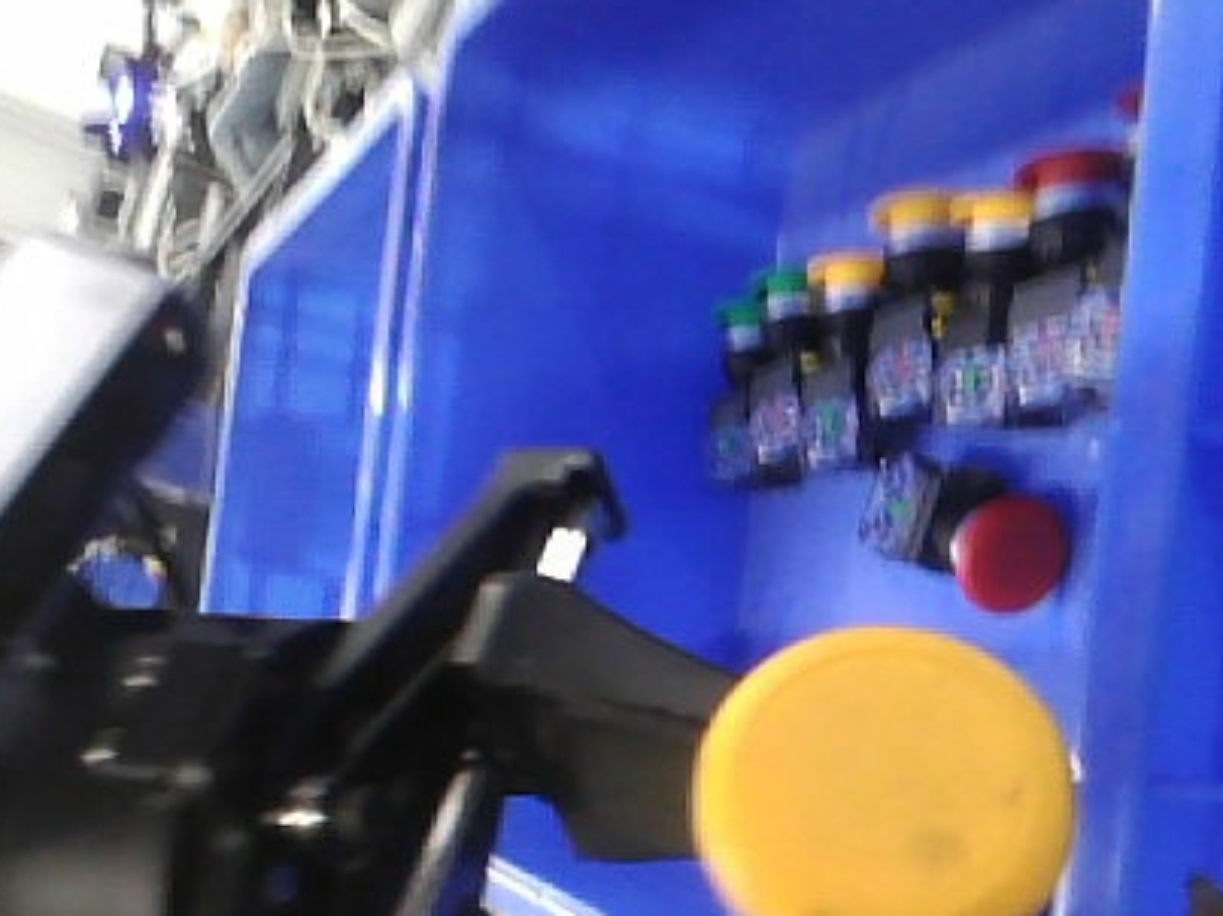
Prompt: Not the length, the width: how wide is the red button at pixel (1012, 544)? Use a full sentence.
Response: The red button at pixel (1012, 544) is approximately 0.036m in width.

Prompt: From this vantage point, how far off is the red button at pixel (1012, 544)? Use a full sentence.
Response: Along the camera's viewing axis, the red button at pixel (1012, 544) is 0.465m out.

